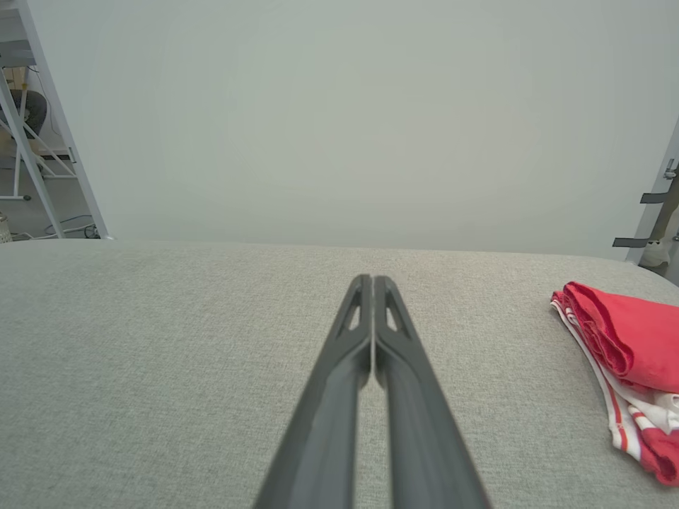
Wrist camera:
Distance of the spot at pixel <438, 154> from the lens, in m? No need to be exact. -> 0.64 meters
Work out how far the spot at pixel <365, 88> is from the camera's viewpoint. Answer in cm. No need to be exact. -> 61 centimeters
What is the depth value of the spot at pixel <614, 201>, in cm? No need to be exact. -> 62 centimeters
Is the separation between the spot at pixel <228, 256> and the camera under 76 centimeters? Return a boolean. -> True
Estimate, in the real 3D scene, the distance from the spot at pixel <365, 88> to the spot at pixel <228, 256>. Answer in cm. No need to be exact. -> 38 centimeters
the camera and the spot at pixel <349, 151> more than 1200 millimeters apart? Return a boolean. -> False
